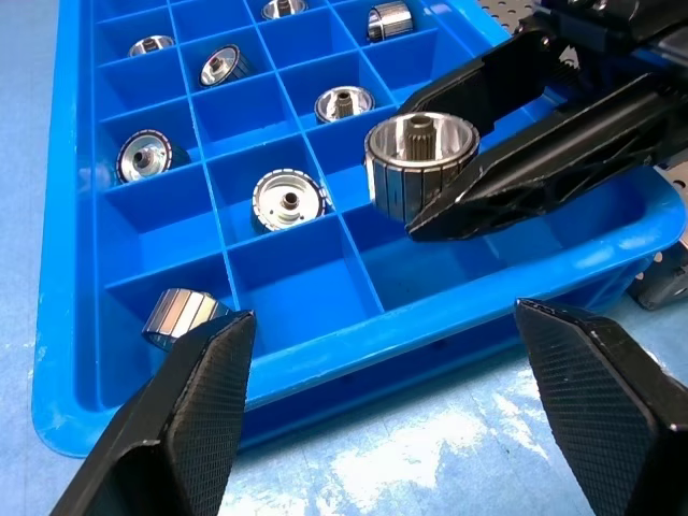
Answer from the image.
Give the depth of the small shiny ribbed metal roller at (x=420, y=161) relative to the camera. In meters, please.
0.138 m, roughly.

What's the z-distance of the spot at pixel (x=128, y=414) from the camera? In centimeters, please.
Approximately 6.4 cm.

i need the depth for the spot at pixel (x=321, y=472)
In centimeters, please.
16.6 cm or so.

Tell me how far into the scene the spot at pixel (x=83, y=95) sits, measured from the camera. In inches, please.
Maybe 8.1 in.

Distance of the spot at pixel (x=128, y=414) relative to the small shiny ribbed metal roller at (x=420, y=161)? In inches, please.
Looks like 4.3 in.

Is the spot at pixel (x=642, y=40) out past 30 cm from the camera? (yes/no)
No.

